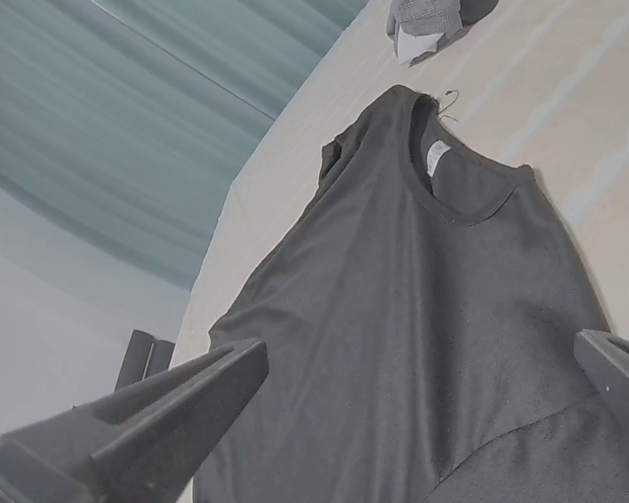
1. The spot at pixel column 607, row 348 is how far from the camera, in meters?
0.067 m
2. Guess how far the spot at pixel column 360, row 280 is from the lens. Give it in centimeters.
31.1 cm
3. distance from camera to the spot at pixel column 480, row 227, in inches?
8.1 in
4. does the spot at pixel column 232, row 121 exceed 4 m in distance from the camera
No
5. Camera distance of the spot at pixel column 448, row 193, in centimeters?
24.5 cm
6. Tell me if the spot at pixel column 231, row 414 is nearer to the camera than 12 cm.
Yes
